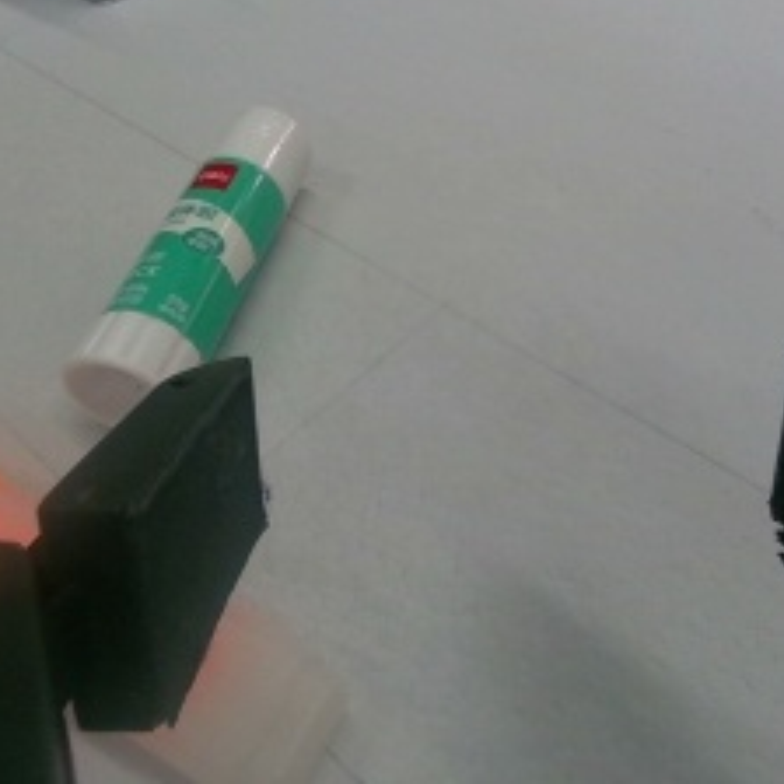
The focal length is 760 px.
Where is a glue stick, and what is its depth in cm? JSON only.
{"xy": [166, 320], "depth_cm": 15.9}
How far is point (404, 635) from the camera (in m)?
0.139
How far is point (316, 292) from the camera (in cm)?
19.9
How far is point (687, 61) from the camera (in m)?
0.280
